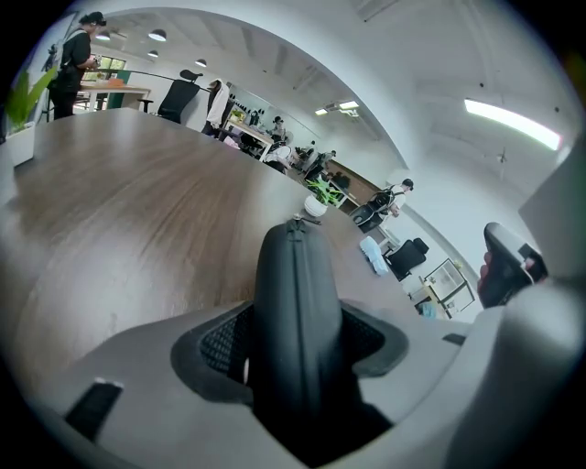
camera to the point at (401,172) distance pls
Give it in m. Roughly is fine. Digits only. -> 2.5
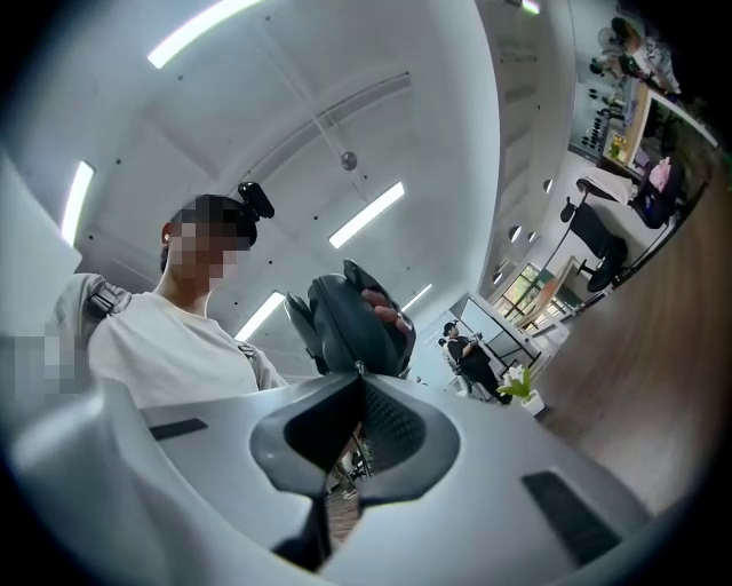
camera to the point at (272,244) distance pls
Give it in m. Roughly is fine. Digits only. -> 2.5
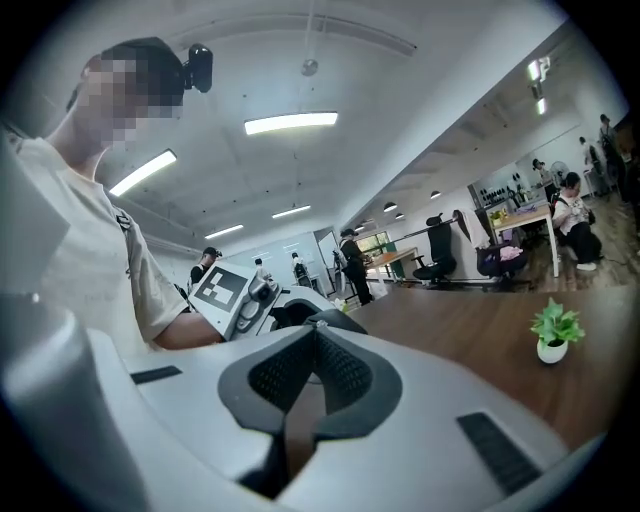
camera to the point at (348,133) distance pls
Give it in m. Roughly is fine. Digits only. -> 2.9
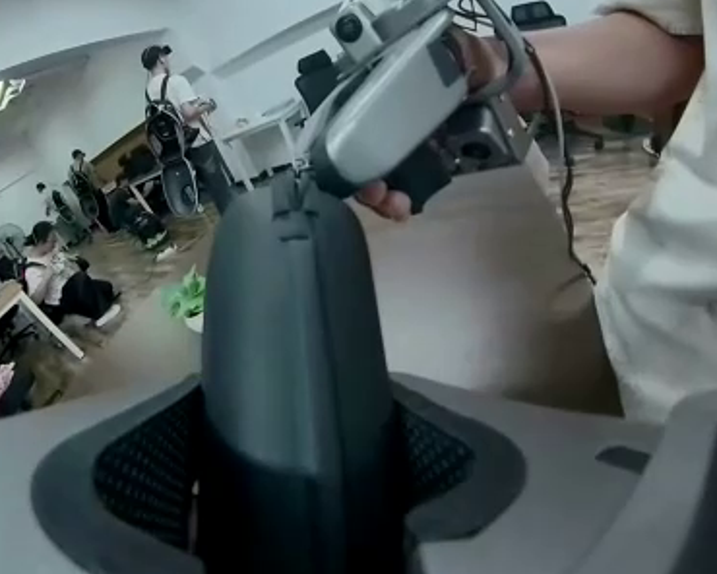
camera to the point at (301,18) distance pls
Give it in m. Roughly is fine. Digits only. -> 2.0
